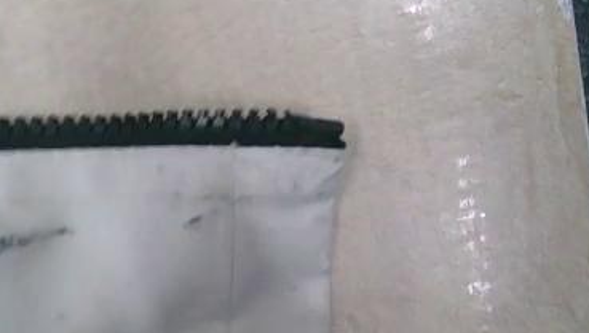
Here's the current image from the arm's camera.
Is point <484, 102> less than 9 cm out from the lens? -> No
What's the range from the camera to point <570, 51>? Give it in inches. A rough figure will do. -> The camera sees point <570, 51> at a depth of 6 in.
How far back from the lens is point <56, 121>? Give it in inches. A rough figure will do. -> Point <56, 121> lies at roughly 6 in from the camera.
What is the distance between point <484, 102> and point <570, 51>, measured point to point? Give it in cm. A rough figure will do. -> Measured point to point, point <484, 102> and point <570, 51> are 2 cm apart.
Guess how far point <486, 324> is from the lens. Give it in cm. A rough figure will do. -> The distance between the lens and point <486, 324> is 17 cm.
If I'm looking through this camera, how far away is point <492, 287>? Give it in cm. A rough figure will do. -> From the viewpoint of this photo, point <492, 287> is 17 cm away.
